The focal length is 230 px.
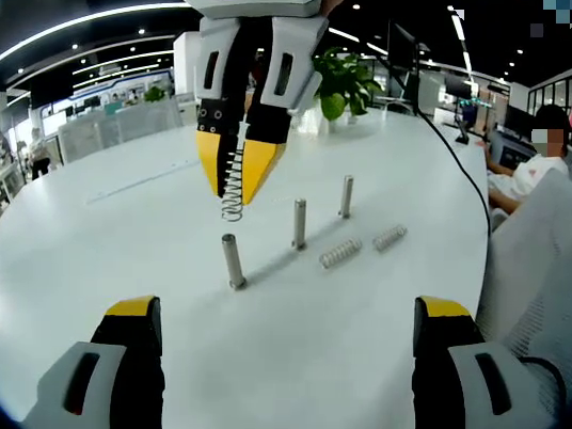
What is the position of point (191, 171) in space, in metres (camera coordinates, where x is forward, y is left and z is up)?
(0.450, 0.203, 0.091)

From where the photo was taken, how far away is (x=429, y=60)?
386.5cm

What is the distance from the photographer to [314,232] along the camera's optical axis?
0.907 feet

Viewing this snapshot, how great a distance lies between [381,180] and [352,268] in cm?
24.8

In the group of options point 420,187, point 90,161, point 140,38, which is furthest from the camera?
point 140,38

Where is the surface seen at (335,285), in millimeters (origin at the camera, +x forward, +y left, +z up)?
(205, -47, -68)

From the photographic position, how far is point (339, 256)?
229 millimetres

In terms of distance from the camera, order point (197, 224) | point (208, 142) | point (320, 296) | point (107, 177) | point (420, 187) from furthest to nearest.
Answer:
1. point (107, 177)
2. point (420, 187)
3. point (197, 224)
4. point (320, 296)
5. point (208, 142)

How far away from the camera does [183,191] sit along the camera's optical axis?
1.217ft

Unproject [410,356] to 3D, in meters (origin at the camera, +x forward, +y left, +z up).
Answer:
(0.132, -0.098, -0.113)

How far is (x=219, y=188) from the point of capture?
0.495 feet

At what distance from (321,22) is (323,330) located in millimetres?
212

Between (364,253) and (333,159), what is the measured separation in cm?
31.6

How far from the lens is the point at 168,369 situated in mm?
124

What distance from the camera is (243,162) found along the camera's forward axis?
0.134 metres

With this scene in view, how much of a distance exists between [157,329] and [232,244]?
99 mm

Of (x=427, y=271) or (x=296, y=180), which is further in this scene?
(x=296, y=180)

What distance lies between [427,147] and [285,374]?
2.617ft

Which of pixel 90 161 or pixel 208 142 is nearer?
pixel 208 142

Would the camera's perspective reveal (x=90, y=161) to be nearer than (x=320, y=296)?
No

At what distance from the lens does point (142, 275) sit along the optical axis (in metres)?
0.204

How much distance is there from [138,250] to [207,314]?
139mm

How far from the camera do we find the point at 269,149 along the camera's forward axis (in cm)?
12.7
